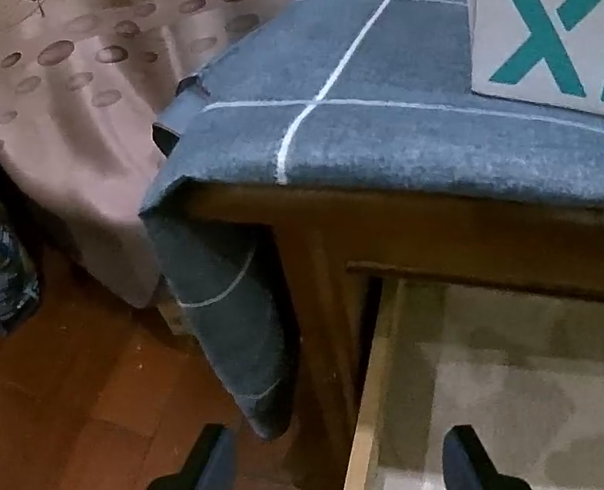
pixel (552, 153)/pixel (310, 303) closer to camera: pixel (552, 153)
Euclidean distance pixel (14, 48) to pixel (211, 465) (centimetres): 57.4
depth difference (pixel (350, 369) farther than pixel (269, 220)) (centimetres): 12.6
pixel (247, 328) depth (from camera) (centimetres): 24.3
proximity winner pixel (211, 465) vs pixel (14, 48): pixel (211, 465)
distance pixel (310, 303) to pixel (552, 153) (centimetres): 15.2
